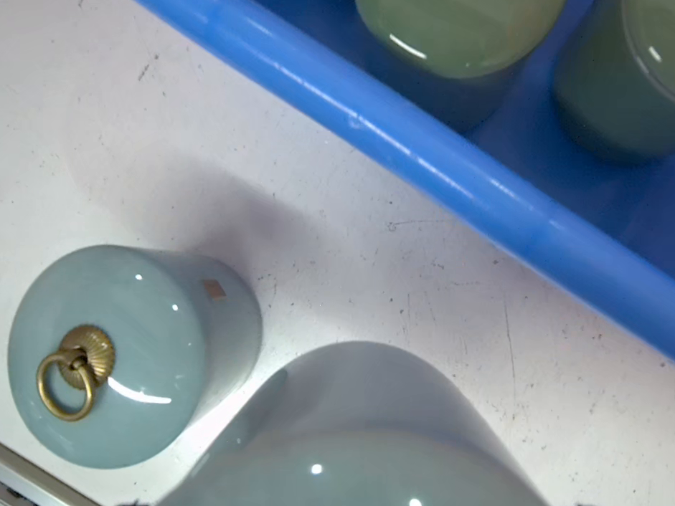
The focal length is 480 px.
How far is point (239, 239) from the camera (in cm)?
26.7
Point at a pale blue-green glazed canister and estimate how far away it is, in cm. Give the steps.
Location: (136, 335)
Endpoints: (56, 261), (190, 419)
Apparent size = sqrt((190 - 56)^2 + (419 - 261)^2) = 207 px
Real size: about 7.5 cm
Distance = focal length * real size / apparent size = 480 * 7.5 / 207 = 17.4 cm
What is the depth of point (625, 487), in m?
0.251
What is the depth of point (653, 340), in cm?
13.2
